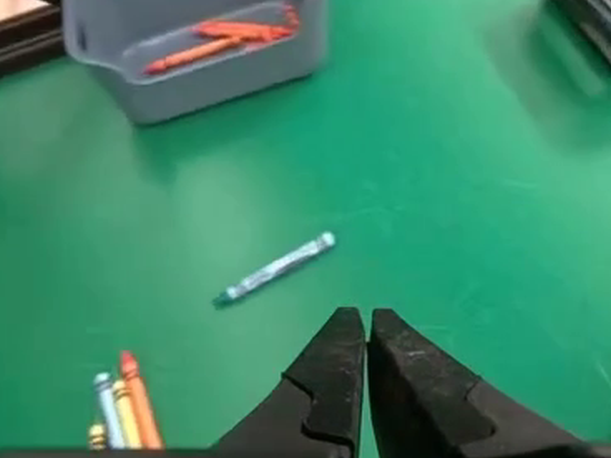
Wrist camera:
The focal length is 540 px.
<question>Find the distance between the surface at [248, 118] and the camera.</question>
<answer>~17.7 inches.</answer>
<question>Need the farther of the surface at [387, 304] and the surface at [72, 126] from the camera.</question>
<answer>The surface at [72, 126].</answer>
<question>camera to the surface at [65, 156] distance pls</question>
<answer>~18.0 inches.</answer>
<question>Can you tell how far the surface at [170, 186] is from the camera?</question>
<answer>~16.5 inches.</answer>
<question>The surface at [560, 433] or the surface at [419, 254], which one's closer?</question>
<answer>The surface at [560, 433].</answer>
<question>Distance from the surface at [419, 254] to the surface at [65, 156]?</question>
<answer>~12.0 inches.</answer>
